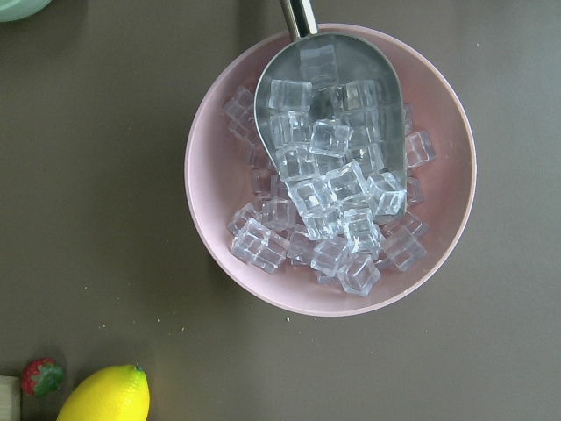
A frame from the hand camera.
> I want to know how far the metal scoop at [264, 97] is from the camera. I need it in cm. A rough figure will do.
28 cm
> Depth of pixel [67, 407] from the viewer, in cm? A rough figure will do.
33 cm
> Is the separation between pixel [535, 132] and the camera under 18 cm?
no
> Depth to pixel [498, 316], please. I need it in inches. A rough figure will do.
15 in
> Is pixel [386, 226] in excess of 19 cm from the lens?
yes
